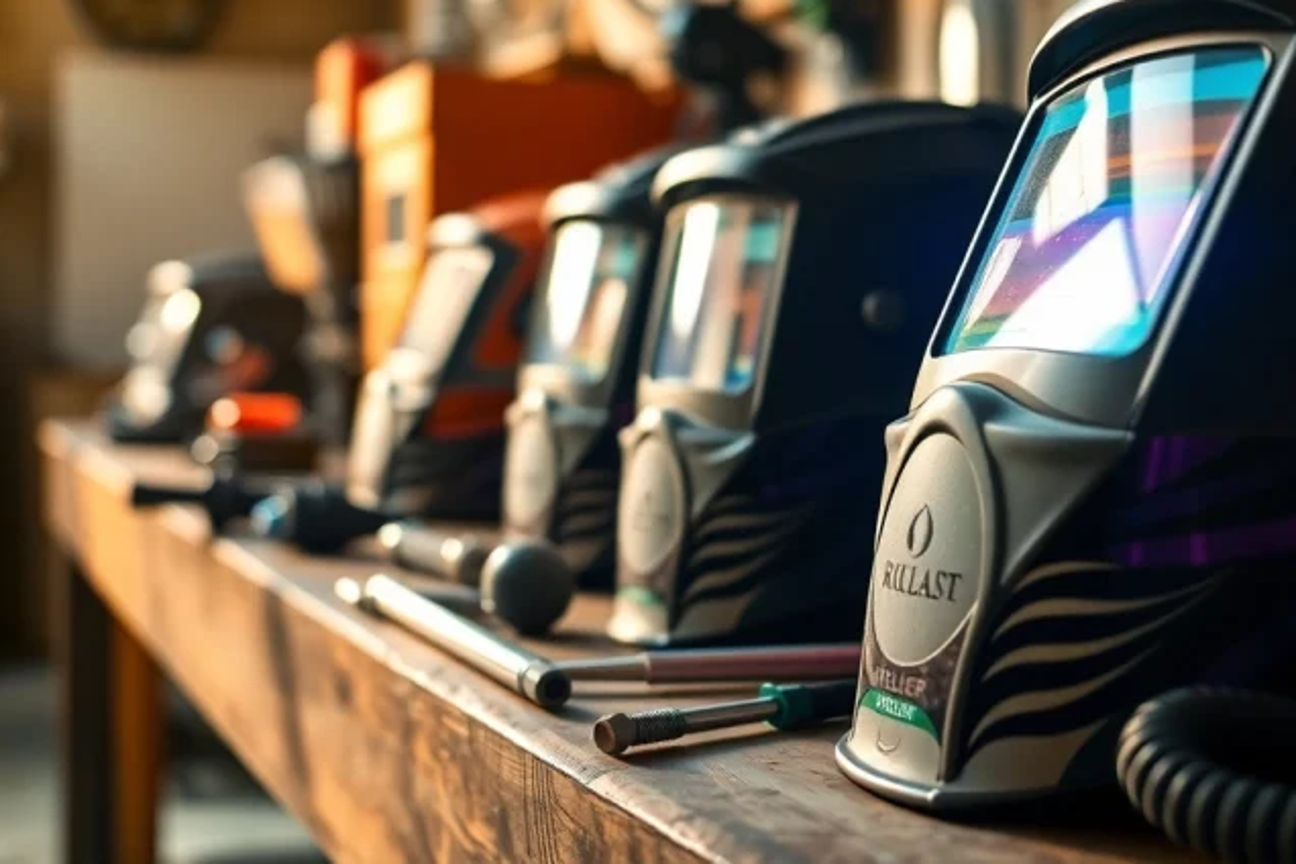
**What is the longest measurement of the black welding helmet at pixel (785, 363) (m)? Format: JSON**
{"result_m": 0.29}

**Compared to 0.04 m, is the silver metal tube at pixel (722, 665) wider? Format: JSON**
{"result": false}

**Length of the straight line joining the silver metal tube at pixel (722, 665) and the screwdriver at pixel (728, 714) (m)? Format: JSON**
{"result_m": 0.12}

